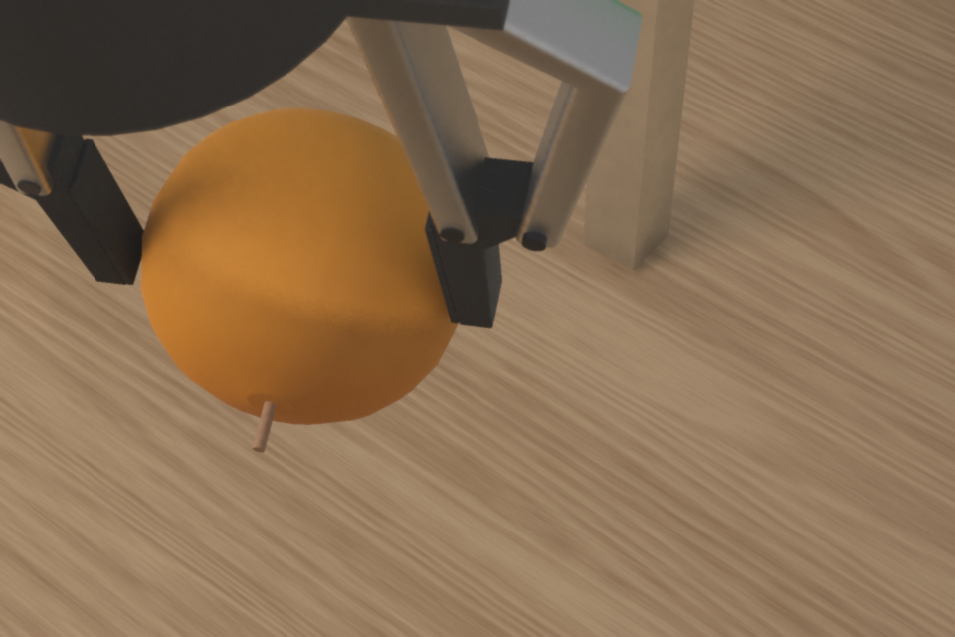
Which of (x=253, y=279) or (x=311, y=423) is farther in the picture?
(x=311, y=423)

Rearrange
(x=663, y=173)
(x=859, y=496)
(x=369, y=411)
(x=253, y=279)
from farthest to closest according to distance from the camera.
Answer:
(x=663, y=173), (x=859, y=496), (x=369, y=411), (x=253, y=279)

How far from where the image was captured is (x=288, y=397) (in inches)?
13.91

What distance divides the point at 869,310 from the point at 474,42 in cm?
53.9

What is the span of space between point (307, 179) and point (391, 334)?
1.37 inches

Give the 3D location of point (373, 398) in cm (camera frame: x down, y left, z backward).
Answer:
(1.6, 2.1, -35.8)

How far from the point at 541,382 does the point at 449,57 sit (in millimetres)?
1324

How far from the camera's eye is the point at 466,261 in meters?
0.330

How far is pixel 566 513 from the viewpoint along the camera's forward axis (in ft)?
4.972

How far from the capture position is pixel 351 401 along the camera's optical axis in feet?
1.169

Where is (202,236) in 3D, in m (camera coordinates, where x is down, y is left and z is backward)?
(-0.016, 0.054, -0.342)

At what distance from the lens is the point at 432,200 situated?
305mm

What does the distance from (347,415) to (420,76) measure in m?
0.108

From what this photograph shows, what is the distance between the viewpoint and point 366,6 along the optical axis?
254 mm

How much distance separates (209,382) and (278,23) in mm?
136

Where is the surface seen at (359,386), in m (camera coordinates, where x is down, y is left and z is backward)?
(0.014, 0.024, -0.352)

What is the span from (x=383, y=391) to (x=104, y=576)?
1.177 metres

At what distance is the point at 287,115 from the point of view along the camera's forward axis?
355 millimetres

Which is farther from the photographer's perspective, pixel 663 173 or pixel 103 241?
pixel 663 173

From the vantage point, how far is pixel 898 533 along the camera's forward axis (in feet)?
4.918

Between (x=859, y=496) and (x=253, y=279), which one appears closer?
(x=253, y=279)

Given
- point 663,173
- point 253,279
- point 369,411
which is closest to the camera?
point 253,279

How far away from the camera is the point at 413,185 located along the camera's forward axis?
1.155 ft
